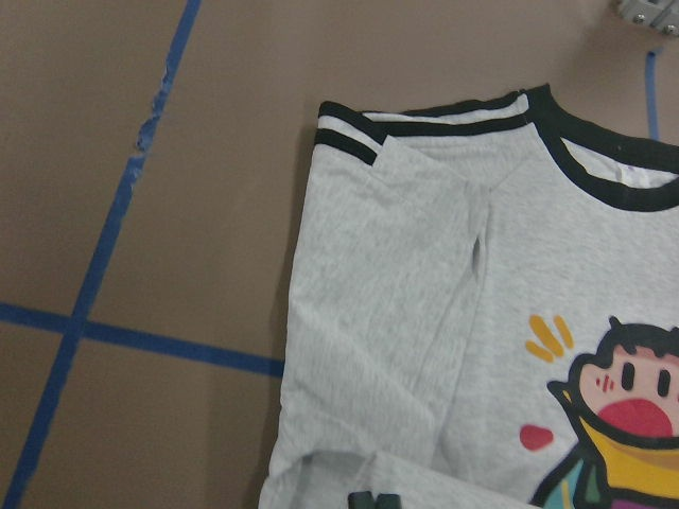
What's the distance to pixel x=271, y=421 from the camera position (mm)? Reply in plain English.
The photo places pixel x=271, y=421 at a depth of 288 mm.

What's the range from the camera to pixel x=300, y=118 (mm)? Reply in plain English.
Relative to the camera, pixel x=300, y=118 sits at a depth of 363 mm.

Depth of pixel x=624, y=328 from the viewer (mm)? Reply in plain English.
The distance between the lens and pixel x=624, y=328 is 355 mm.

